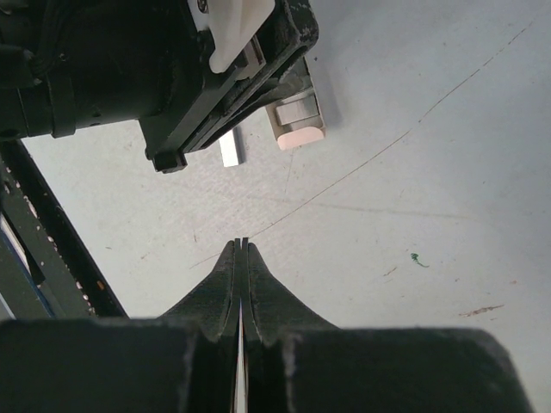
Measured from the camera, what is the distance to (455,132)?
21.5 cm

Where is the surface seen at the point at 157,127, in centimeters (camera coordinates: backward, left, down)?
(-14.4, 4.7, -3.1)

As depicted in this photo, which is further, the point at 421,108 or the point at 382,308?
the point at 382,308

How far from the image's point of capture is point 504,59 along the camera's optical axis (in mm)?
200

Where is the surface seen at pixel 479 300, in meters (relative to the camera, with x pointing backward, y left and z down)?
(-0.232, -0.122, 0.057)

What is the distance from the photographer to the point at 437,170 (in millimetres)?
222

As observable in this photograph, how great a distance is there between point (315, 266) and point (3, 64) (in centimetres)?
21.4

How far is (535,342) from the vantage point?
0.747ft

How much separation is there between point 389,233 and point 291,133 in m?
0.088

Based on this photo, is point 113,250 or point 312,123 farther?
point 113,250

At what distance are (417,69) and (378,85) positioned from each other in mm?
22

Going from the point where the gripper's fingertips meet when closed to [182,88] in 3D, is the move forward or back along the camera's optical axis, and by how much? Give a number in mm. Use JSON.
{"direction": "back", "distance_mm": 32}

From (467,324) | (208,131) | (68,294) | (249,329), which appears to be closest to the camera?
(249,329)

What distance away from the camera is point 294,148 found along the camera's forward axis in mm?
247

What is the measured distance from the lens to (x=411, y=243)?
23.7 centimetres

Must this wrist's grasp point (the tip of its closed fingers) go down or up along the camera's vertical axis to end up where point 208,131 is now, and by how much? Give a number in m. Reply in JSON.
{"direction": "up", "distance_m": 0.050}

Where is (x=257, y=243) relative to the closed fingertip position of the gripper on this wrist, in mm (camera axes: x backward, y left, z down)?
(-124, -1, 10)

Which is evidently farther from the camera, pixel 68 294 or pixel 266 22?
pixel 68 294

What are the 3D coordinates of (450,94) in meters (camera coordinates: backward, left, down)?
(-0.211, -0.096, -0.062)

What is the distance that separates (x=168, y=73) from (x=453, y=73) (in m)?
0.161

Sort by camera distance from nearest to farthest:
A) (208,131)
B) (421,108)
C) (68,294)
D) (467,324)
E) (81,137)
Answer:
(208,131), (421,108), (467,324), (81,137), (68,294)

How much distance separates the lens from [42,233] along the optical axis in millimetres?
348

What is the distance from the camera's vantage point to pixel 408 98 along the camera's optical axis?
219 millimetres

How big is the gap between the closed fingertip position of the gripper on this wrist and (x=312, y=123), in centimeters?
11.2

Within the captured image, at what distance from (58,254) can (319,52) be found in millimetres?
301

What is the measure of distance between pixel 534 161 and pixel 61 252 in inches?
14.97

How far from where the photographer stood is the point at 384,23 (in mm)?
213
